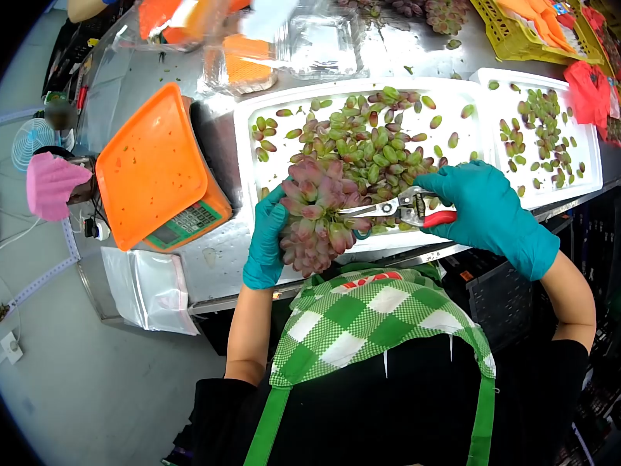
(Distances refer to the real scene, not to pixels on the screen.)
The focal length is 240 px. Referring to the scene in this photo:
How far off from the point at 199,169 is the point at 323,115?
0.749ft

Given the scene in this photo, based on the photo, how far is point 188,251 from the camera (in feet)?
1.701

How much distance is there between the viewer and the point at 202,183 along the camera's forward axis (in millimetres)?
345

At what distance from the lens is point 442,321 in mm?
148

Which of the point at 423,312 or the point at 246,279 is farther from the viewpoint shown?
the point at 246,279

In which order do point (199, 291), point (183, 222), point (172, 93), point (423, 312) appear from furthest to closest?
1. point (199, 291)
2. point (183, 222)
3. point (172, 93)
4. point (423, 312)

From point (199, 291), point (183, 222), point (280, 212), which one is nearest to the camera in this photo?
point (280, 212)

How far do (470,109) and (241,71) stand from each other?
1.449 feet

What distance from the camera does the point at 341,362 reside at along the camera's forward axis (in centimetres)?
16.0

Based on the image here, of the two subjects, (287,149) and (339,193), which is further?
(287,149)

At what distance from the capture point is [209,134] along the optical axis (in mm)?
444

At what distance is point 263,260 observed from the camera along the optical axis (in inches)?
11.96

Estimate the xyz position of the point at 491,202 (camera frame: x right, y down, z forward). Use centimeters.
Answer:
(14.8, -2.7, 15.4)

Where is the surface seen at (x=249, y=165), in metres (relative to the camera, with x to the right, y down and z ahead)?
(-0.109, -0.118, 0.401)

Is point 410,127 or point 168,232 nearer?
point 410,127

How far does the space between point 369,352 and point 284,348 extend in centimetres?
7.9

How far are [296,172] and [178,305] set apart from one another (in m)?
0.507

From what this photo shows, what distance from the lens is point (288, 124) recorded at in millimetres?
402

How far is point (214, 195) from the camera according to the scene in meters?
0.404

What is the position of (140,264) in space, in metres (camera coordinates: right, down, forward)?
(-0.473, 0.082, 0.530)

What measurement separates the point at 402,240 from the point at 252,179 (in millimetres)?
283

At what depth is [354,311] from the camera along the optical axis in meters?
0.199

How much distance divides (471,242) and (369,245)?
22.4 centimetres
